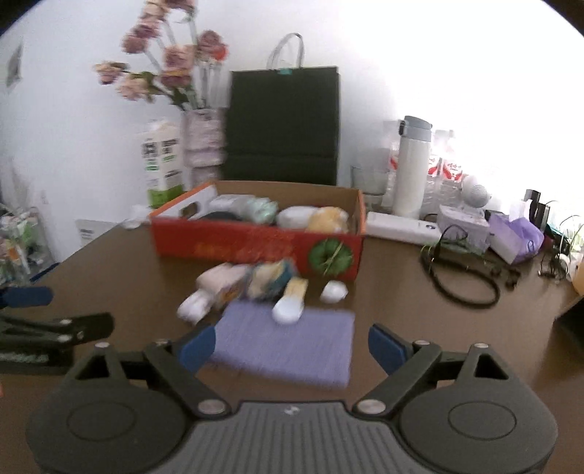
**What is the depth value of the red cardboard box at pixel <256, 248>? Give it in cm. Answer in JSON.**
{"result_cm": 36.9}

**Would you say the folded purple cloth at pixel <288, 346> sits under 20 cm away from the camera? Answer in JSON.**
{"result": false}

**Let me check the distance from point <377, 203> to the small white disc at pixel <334, 292>. Give it in cm. Answer in JSON.**
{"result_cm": 32.4}

**Compute the depth of the small white disc at pixel <334, 292> in camera coordinates. Give it in cm. Answer in JSON.**
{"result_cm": 33.1}

**Q: distance between the round white lid at pixel <288, 310> and point <426, 145>? Give it in cm. Answer in JSON.**
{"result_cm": 40.8}

**How far does the camera sit from the round white lid at pixel <288, 310>? Give it in cm. Answer in JSON.**
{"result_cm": 29.4}

